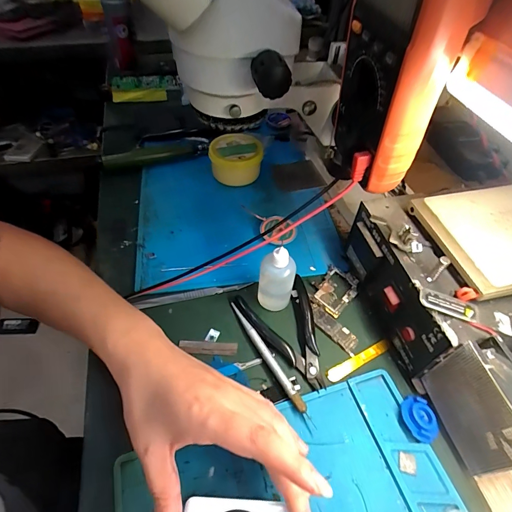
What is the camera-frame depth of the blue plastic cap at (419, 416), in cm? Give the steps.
Opposite edges: (405, 398), (432, 441)
Actual size parallel to the image plane ≈ 4.5 cm
Apparent size = √((432 - 405)² + (441 - 398)²) = 51 px
Focal length ≈ 340 px
Distance = focal length · actual size / apparent size = 340 · 4.5 / 51 = 30.0 cm
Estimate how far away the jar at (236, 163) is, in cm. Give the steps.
Opposite edges: (208, 154), (264, 154)
Actual size parallel to the image plane ≈ 8.1 cm
Apparent size = 264 - 208 = 56 px
Distance = focal length · actual size / apparent size = 340 · 8.1 / 56 = 49.2 cm
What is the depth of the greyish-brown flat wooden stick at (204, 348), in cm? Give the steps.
Opposite edges: (178, 346), (237, 349)
Actual size parallel to the image plane ≈ 5.8 cm
Apparent size = √((237 - 178)² + (349 - 346)²) = 59 px
Distance = focal length · actual size / apparent size = 340 · 5.8 / 59 = 33.4 cm
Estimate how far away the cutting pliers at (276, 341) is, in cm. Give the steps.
Opposite edges: (291, 292), (324, 388)
Actual size parallel to the image plane ≈ 10.3 cm
Apparent size = √((324 - 291)² + (388 - 292)²) = 102 px
Distance = focal length · actual size / apparent size = 340 · 10.3 / 102 = 34.3 cm
